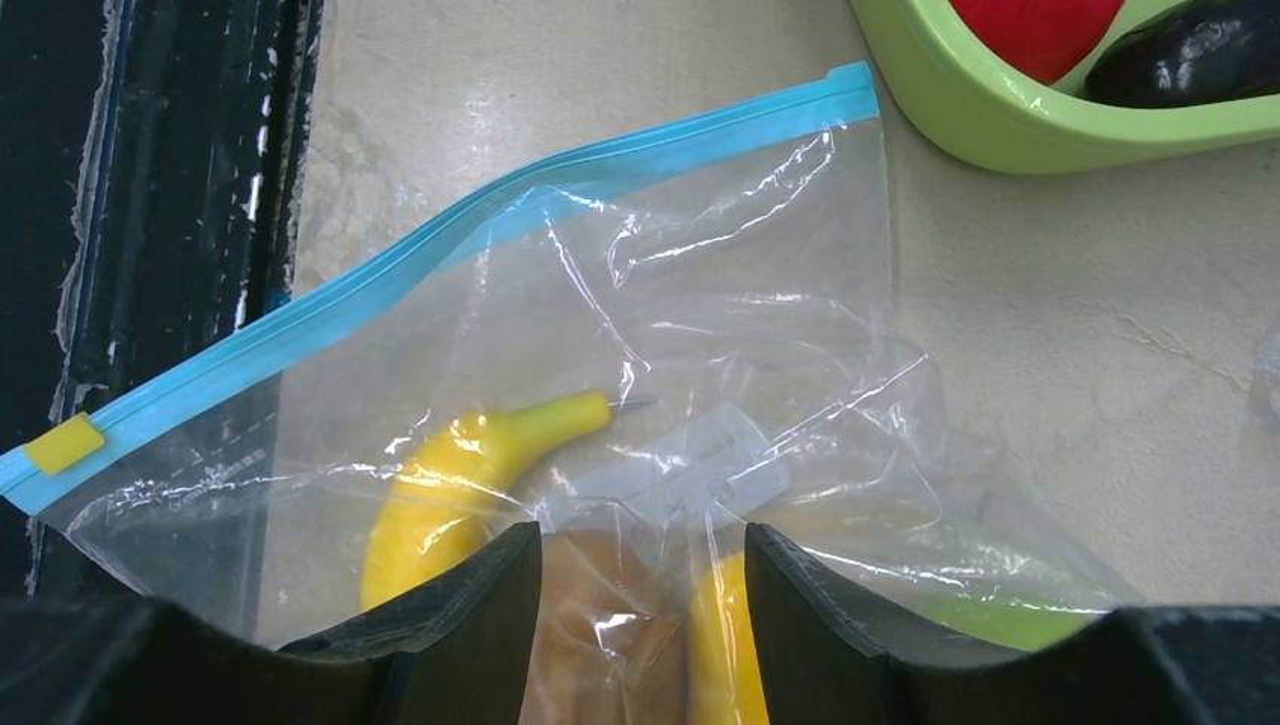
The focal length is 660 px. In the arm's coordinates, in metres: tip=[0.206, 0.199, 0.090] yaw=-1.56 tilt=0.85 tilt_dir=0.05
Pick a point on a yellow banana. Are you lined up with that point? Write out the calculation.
Yellow banana: pixel (464, 467)
Where the gripper would land if it went straight down: (653, 500)
Offset right in the picture ≈ -0.060 m
Offset up in the picture ≈ 0.013 m
Picture right, in the arm's axes = (cos(yaw), sin(yaw)) = (cos(-1.56), sin(-1.56)) = (0.011, -1.000)
Picture up, in the arm's axes = (-sin(yaw), cos(yaw)) = (1.000, 0.011)
Move = offset right · picture right + offset up · picture up = -0.060 · (0.011, -1.000) + 0.013 · (1.000, 0.011) = (0.012, 0.060) m
Target = tip + move = (0.206, 0.199) + (0.012, 0.060) = (0.218, 0.259) m
Distance to move = √(0.012² + 0.060²) = 0.061 m
Lined up (within 0.02 m)? 0.061 ≥ 0.02, so no
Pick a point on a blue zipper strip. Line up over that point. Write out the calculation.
Blue zipper strip: pixel (833, 101)
Where the gripper would land if it went straight down: (653, 500)
Offset right in the picture ≈ 0.055 m
Offset up in the picture ≈ 0.117 m
Picture right, in the arm's axes = (cos(yaw), sin(yaw)) = (cos(-1.56), sin(-1.56)) = (0.011, -1.000)
Picture up, in the arm's axes = (-sin(yaw), cos(yaw)) = (1.000, 0.011)
Move = offset right · picture right + offset up · picture up = 0.055 · (0.011, -1.000) + 0.117 · (1.000, 0.011) = (0.118, -0.054) m
Target = tip + move = (0.206, 0.199) + (0.118, -0.054) = (0.324, 0.145) m
Distance to move = √(0.118² + (-0.054)²) = 0.130 m
Lined up before moving (within 0.02 m)? 0.130 ≥ 0.02, so no
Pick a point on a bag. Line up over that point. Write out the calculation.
Bag: pixel (660, 272)
Where the gripper would land if it went straight down: (653, 500)
Offset right in the picture ≈ 0.004 m
Offset up in the picture ≈ 0.082 m
Picture right, in the arm's axes = (cos(yaw), sin(yaw)) = (cos(-1.56), sin(-1.56)) = (0.011, -1.000)
Picture up, in the arm's axes = (-sin(yaw), cos(yaw)) = (1.000, 0.011)
Move = offset right · picture right + offset up · picture up = 0.004 · (0.011, -1.000) + 0.082 · (1.000, 0.011) = (0.082, -0.003) m
Target = tip + move = (0.206, 0.199) + (0.082, -0.003) = (0.288, 0.196) m
Distance to move = √(0.082² + (-0.003)²) = 0.082 m
Lined up before moving (within 0.02 m)? 0.082 ≥ 0.02, so no
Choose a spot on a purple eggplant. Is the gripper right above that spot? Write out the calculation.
Purple eggplant: pixel (1197, 56)
Where the gripper would land if it went straight down: (653, 500)
Offset right in the picture ≈ 0.169 m
Offset up in the picture ≈ 0.136 m
Picture right, in the arm's axes = (cos(yaw), sin(yaw)) = (cos(-1.56), sin(-1.56)) = (0.011, -1.000)
Picture up, in the arm's axes = (-sin(yaw), cos(yaw)) = (1.000, 0.011)
Move = offset right · picture right + offset up · picture up = 0.169 · (0.011, -1.000) + 0.136 · (1.000, 0.011) = (0.138, -0.168) m
Target = tip + move = (0.206, 0.199) + (0.138, -0.168) = (0.344, 0.031) m
Distance to move = √(0.138² + (-0.168)²) = 0.217 m
Lined up (within 0.02 m)? 0.217 ≥ 0.02, so no
